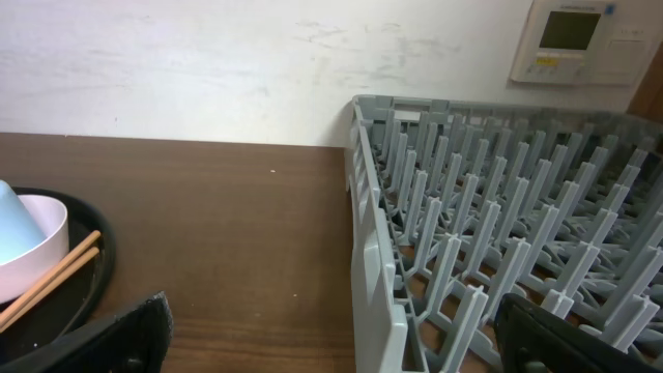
Is the light-blue cup seen at (22, 234) in the direction the gripper goes when it moves right in the camera image?
Answer: No.
Suppose the light-blue cup seen at (22, 234) gets bumped leftward in the photo. Does that move it toward the centre?
Answer: No.
Which direction, left or right, would a camera pan that heads toward the round black tray seen at (63, 310)?
Answer: Left.
With columns numbered from the right edge, is the column shift that would bring the round black tray seen at (63, 310) to the centre positive or negative?
Answer: Negative.
